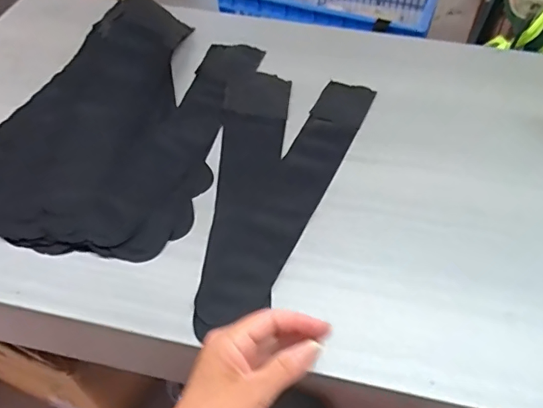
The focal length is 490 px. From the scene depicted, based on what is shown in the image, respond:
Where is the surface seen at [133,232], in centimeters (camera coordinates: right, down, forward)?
(-15.3, 3.2, 54.5)

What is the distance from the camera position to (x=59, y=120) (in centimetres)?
62.0

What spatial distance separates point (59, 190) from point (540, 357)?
53.0 centimetres

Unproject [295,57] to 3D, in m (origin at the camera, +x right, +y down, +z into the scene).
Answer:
(0.037, -0.230, 0.770)

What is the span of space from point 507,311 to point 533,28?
1.882 ft

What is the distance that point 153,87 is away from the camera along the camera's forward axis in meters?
0.690

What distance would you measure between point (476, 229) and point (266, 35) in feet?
1.505

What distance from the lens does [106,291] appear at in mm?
512

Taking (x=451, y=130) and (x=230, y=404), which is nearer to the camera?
(x=230, y=404)

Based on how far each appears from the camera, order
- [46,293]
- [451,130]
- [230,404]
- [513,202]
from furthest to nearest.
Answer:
[451,130] > [513,202] > [46,293] > [230,404]

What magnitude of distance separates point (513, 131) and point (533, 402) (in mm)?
351

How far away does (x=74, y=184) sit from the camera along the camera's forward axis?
55.5 centimetres

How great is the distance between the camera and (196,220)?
570 millimetres

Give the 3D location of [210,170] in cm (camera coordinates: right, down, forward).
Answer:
(-7.8, -4.3, 62.3)

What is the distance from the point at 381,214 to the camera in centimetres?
58.0

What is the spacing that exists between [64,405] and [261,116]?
600mm

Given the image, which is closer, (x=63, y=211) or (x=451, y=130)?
(x=63, y=211)

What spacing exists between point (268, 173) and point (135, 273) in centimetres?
20.4

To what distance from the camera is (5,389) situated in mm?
881

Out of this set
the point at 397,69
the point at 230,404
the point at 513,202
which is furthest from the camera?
the point at 397,69

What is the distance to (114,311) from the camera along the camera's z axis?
1.642ft

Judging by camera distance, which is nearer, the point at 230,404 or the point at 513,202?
the point at 230,404

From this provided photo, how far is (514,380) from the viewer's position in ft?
1.503
